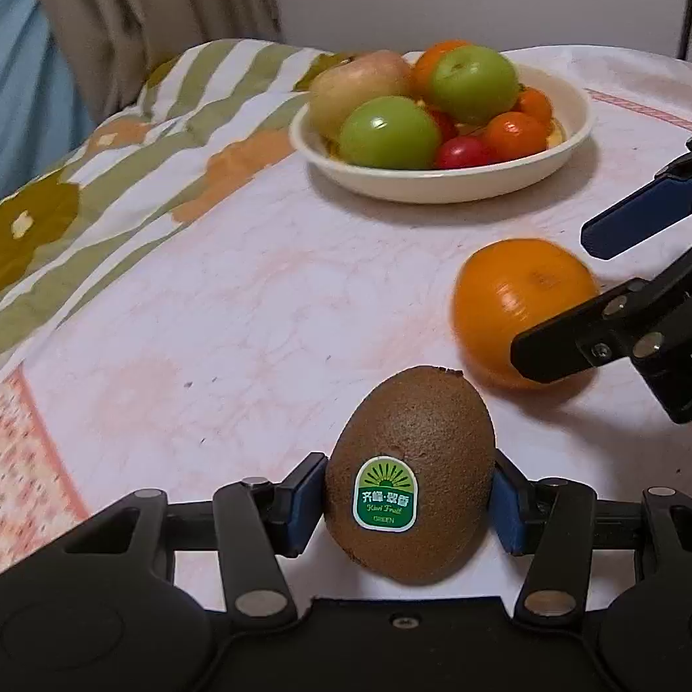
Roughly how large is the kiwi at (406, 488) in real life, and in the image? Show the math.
Real size ~ 6.2 cm
Edge pixels: (393, 578), (425, 366)
Size in the image = sqrt((425 - 393)**2 + (578 - 366)**2) = 214 px
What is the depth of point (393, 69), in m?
0.271
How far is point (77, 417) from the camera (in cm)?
20.6
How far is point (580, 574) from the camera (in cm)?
6.9
